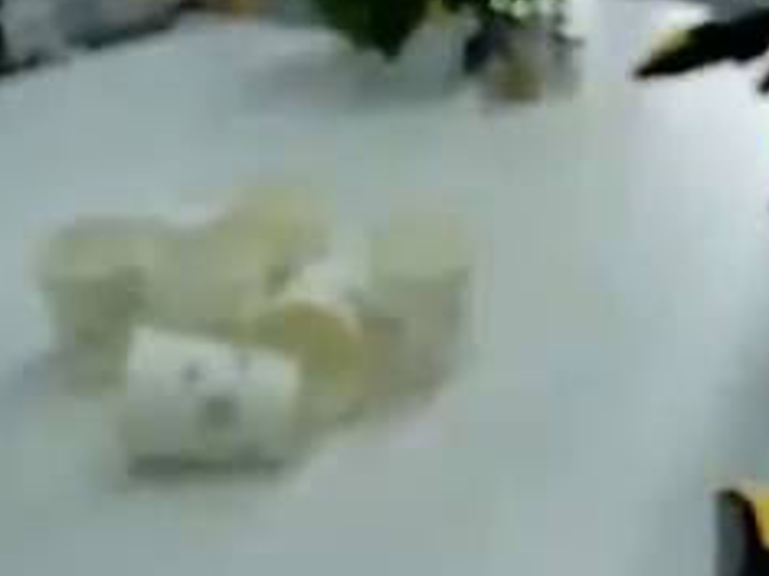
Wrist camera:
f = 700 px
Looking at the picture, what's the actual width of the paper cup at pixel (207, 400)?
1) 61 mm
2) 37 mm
1
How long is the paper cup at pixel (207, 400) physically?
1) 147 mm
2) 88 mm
2
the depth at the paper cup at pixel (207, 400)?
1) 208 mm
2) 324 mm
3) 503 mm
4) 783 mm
2
